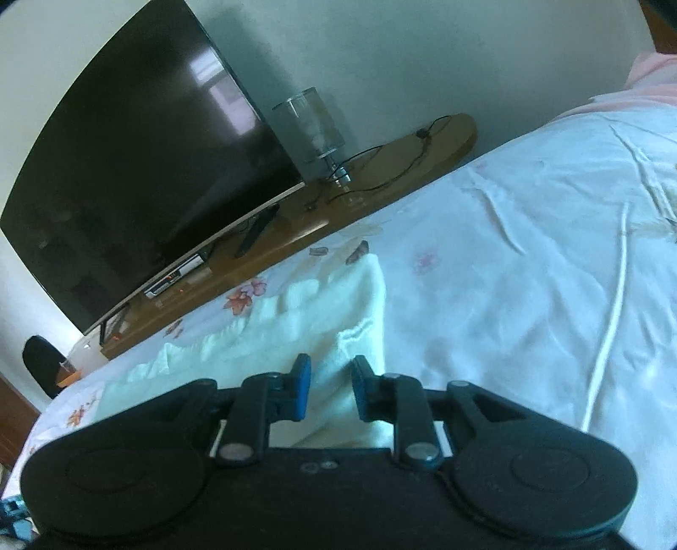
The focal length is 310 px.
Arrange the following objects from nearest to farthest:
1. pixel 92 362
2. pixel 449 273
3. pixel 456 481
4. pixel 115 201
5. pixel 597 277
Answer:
pixel 456 481, pixel 597 277, pixel 449 273, pixel 115 201, pixel 92 362

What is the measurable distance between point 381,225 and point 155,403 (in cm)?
28.9

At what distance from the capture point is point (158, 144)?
0.67 meters

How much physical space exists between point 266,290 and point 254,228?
50.5 cm

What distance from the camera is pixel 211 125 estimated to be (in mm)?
658

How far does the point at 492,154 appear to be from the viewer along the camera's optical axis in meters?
0.33

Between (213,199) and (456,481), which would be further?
(213,199)

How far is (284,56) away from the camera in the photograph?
0.76 metres

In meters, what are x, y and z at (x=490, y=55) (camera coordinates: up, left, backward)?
(0.744, -0.510, -0.714)

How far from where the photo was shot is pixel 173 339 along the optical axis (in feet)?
1.25

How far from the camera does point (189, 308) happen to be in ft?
2.67

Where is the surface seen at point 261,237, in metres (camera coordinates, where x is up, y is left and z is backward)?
(0.127, 0.177, -0.784)

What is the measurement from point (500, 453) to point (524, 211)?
0.753ft

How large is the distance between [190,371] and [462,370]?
252 millimetres

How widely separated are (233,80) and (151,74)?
0.23m

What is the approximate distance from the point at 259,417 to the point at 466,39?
1.11 meters

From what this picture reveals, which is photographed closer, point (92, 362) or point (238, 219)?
point (238, 219)

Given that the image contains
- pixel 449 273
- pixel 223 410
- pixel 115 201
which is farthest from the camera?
pixel 115 201

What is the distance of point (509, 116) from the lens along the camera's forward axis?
82.4 centimetres

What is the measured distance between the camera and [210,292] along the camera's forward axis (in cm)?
77.0

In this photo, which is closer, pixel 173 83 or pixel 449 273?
pixel 449 273

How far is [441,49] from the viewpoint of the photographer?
0.73m

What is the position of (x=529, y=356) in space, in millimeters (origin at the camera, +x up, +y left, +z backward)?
(-35, -100, -135)
